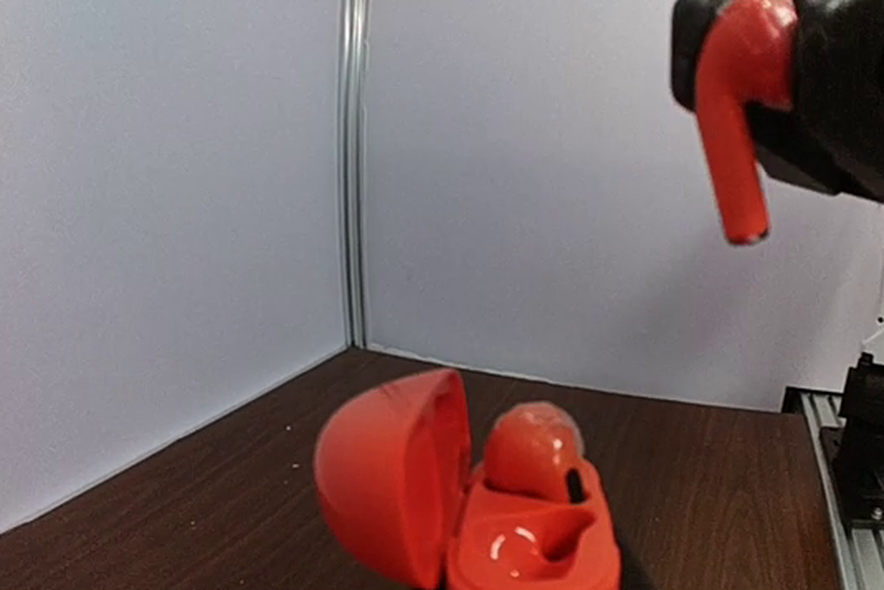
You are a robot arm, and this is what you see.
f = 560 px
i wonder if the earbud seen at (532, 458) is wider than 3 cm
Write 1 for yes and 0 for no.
0
